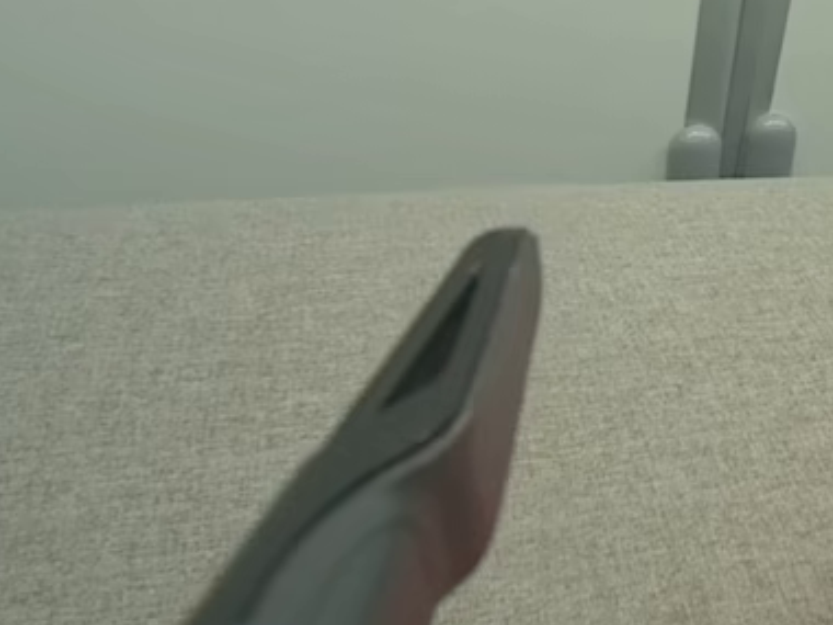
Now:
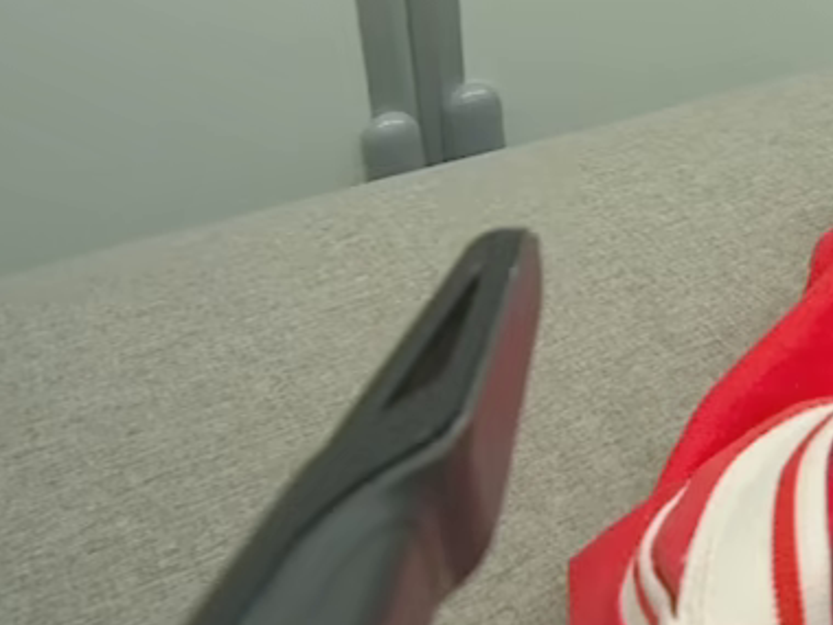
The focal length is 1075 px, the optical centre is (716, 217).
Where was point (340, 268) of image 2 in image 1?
[682, 248]
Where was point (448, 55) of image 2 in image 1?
[761, 85]
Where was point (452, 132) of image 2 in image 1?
[747, 154]
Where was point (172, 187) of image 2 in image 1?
[501, 152]
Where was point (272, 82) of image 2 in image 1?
[607, 79]
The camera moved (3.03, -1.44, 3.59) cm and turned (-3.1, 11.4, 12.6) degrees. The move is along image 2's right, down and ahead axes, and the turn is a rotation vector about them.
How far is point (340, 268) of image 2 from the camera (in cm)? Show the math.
In image 1: (682, 248)
Lens distortion: small
Without the rotation = (682, 248) rotated by (3.1, -11.4, -12.6) degrees = (467, 221)
Disparity in x = 467 − 340 = 127 px
Pixels from centre = 467 − 716 = -249 px
Depth = (focal length × move right − pixels from centre × move ahead) / disparity = (1075 × 3.03 − (-249) × 3.59) / 127 = (3257.25 − (-893.91)) / 127 = 4151.16 / 127 = 32.7 cm
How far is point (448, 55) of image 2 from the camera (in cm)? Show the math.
In image 1: (761, 85)
Lens distortion: small
Without the rotation = (761, 85) rotated by (3.1, -11.4, -12.6) degrees = (510, 40)
Disparity in x = 510 − 448 = 62 px
Pixels from centre = 510 − 716 = -206 px
Depth = (focal length × move right − pixels from centre × move ahead) / disparity = (1075 × 3.03 − (-206) × 3.59) / 62 = (3257.25 − (-739.54)) / 62 = 3996.79 / 62 = 64.5 cm
